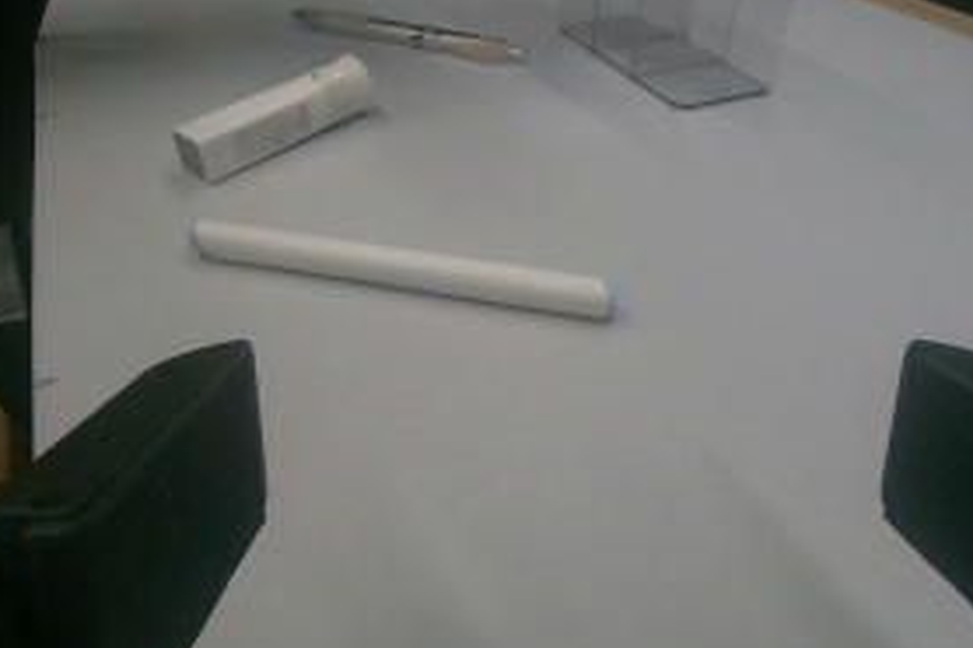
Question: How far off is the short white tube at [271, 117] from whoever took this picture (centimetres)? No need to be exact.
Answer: 32 centimetres

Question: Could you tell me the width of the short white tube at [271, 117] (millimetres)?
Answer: 25 millimetres

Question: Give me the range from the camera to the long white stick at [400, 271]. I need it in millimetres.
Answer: 249 millimetres

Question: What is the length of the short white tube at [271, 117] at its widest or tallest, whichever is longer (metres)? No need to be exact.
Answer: 0.09 metres

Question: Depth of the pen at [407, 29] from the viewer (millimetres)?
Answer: 424 millimetres

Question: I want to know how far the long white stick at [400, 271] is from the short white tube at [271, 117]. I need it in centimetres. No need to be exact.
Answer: 11 centimetres

